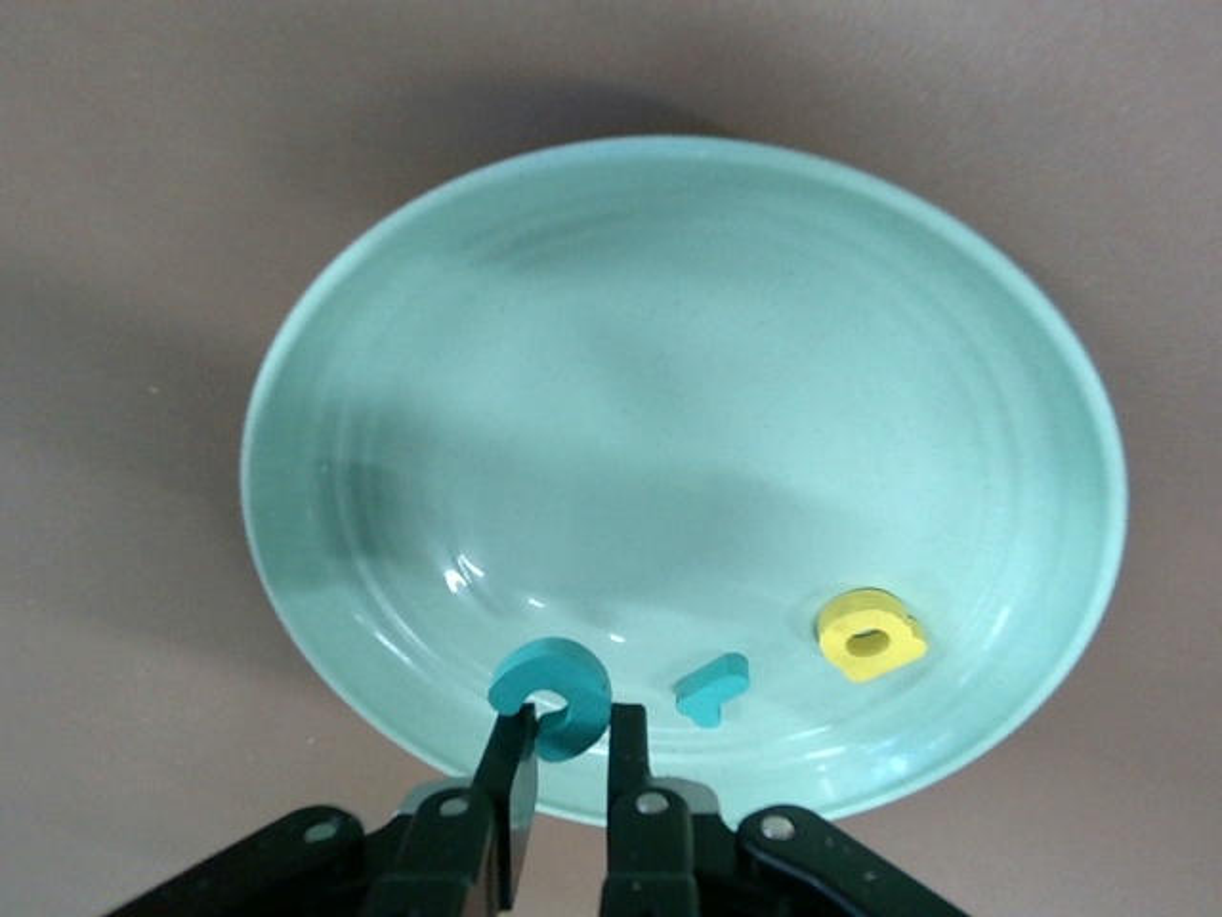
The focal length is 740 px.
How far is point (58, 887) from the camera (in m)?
0.34
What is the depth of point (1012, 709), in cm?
18.4
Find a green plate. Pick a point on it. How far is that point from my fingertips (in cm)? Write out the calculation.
Where the fingertips would meet: pixel (570, 746), depth ≈ 16.4 cm
Green plate: pixel (476, 308), depth ≈ 16.0 cm
Ahead = object depth - fingertip depth = 16.0 - 16.4 = -0.4 cm
Right of the fingertips ≈ -2.0 cm
Down from the fingertips ≈ -9.6 cm
Straight-line distance = √(ahead² + right² + down²) = √((-0.4)² + (-2.0)² + (-9.6)²) = 9.8 cm
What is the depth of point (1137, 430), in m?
0.17
